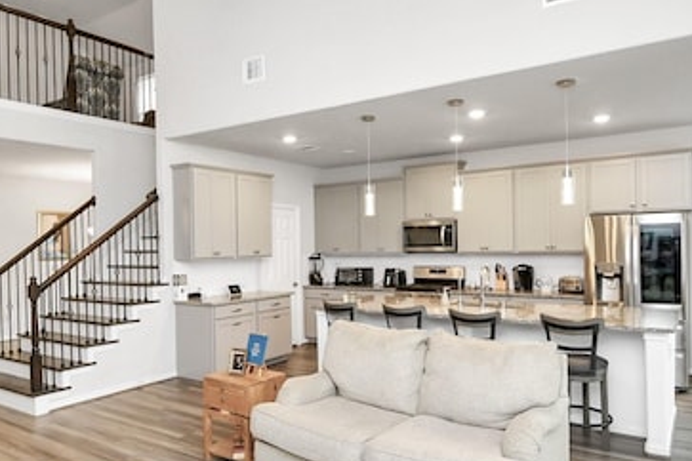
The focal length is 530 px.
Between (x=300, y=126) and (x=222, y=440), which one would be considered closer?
(x=222, y=440)

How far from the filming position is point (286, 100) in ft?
16.8

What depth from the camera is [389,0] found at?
447 centimetres

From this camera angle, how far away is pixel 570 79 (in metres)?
4.18

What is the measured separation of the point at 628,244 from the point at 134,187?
5973 mm

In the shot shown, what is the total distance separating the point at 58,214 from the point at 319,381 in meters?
8.17

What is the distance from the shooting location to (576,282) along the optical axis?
633cm

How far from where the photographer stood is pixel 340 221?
8.18 metres

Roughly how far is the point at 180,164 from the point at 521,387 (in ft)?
15.5

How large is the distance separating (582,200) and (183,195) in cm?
468

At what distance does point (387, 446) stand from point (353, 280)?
17.7 feet

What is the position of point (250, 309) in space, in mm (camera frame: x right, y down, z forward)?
(-1177, 979, 6414)

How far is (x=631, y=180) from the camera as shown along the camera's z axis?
19.9ft

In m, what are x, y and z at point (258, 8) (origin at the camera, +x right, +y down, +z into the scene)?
(-0.89, -2.21, 5.38)

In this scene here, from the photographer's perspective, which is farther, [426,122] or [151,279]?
[151,279]

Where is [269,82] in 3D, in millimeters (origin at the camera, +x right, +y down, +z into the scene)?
(-758, -1443, 5254)

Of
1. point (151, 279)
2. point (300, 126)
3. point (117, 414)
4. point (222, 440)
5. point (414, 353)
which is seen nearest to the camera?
point (414, 353)

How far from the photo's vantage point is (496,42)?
3.94 meters

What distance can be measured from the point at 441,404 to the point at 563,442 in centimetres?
70

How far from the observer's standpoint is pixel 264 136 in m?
6.15

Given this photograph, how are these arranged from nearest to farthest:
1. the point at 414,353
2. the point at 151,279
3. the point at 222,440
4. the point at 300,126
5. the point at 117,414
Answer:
the point at 414,353 → the point at 222,440 → the point at 117,414 → the point at 300,126 → the point at 151,279

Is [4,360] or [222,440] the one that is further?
[4,360]

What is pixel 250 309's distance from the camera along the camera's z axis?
6.41 m
